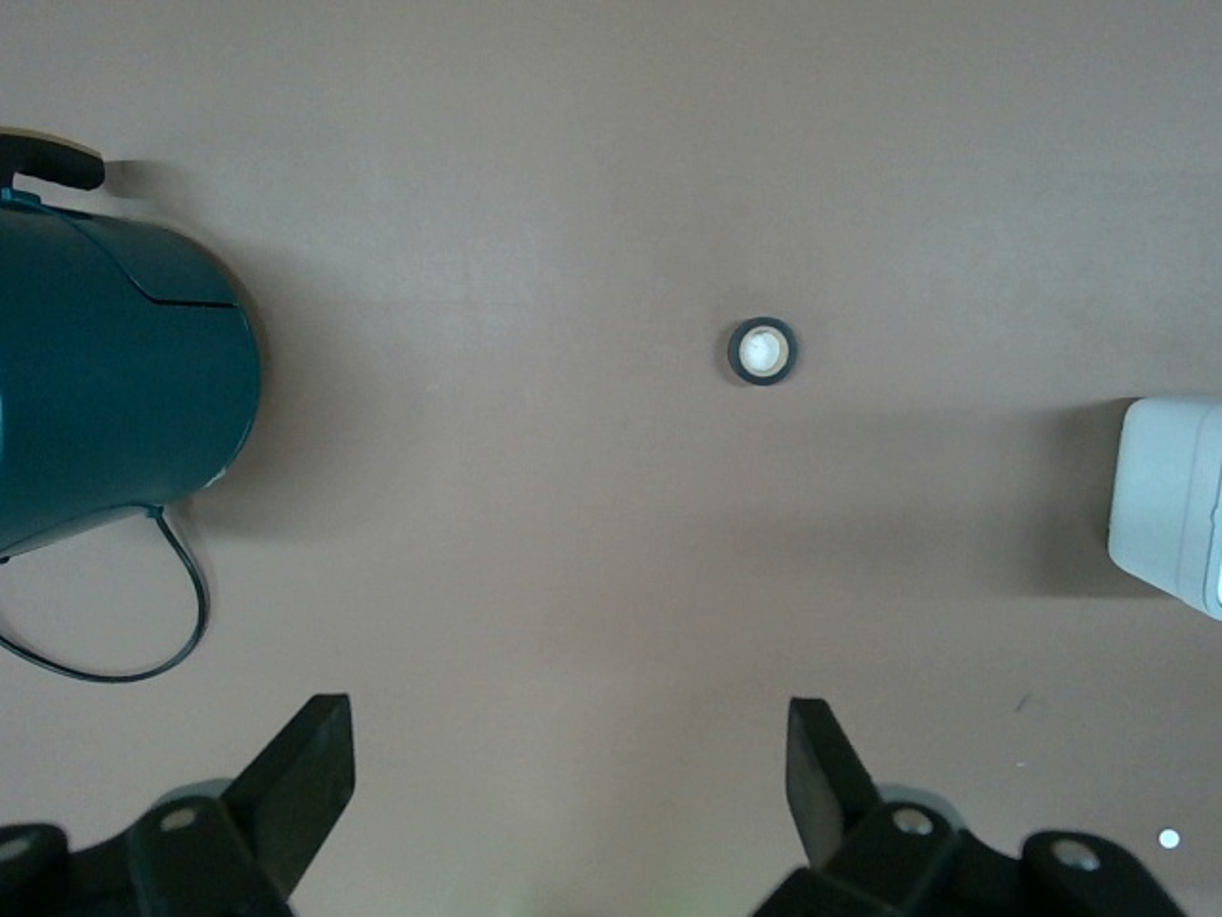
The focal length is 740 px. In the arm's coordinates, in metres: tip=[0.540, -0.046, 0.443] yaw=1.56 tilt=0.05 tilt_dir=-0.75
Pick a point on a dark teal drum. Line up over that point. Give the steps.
Dark teal drum: pixel (105, 373)
Going straight down, the gripper lands at: (624, 472)
Error right in the picture ≈ -0.299 m
Error up in the picture ≈ 0.089 m
Picture right, in the arm's axes = (cos(yaw), sin(yaw)) = (cos(1.56), sin(1.56)) = (0.011, 1.000)
Picture up, in the arm's axes = (-sin(yaw), cos(yaw)) = (-1.000, 0.011)
Move = error right × picture right + error up × picture up = -0.299 × (0.011, 1.000) + 0.089 × (-1.000, 0.011) = (-0.092, -0.298) m
New position = tip + move = (0.540, -0.046) + (-0.092, -0.298) = (0.448, -0.344) m
Length of the move = √((-0.092)² + (-0.298)²) = 0.312 m
Lined up before the move (within 0.02 m)? 0.312 ≥ 0.02, so no
